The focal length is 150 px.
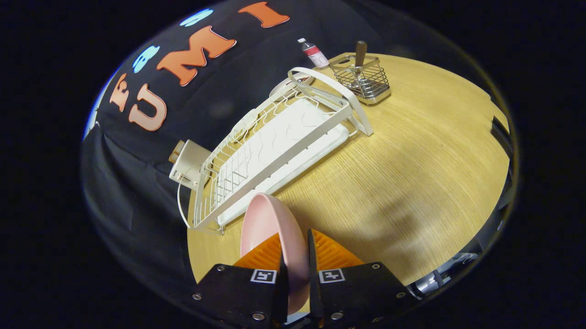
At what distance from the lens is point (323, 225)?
0.188m

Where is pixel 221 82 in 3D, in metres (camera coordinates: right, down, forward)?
(-0.346, -0.466, 0.508)

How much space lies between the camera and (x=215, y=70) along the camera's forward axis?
1.466 feet

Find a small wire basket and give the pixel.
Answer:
[364,82]

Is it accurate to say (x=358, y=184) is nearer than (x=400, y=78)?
Yes

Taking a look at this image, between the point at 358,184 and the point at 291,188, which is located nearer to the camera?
the point at 358,184

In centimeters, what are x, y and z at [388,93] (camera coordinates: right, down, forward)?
(17.0, -16.6, 20.5)

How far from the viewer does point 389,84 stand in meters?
0.240

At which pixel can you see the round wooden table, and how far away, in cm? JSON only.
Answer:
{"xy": [412, 173], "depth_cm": 14.9}

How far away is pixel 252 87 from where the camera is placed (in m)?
0.579

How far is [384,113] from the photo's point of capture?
222mm

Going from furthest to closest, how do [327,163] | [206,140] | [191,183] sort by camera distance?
[206,140]
[191,183]
[327,163]

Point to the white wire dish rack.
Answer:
(274,151)

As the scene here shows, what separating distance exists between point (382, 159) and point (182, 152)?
60.8cm

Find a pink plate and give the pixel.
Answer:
(267, 224)

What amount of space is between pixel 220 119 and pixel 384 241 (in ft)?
2.698

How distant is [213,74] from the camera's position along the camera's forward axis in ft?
1.505

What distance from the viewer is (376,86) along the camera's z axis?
195mm

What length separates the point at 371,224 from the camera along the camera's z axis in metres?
0.151

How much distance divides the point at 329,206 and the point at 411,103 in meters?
0.263

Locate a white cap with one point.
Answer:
(301,40)

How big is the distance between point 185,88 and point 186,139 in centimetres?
34.2
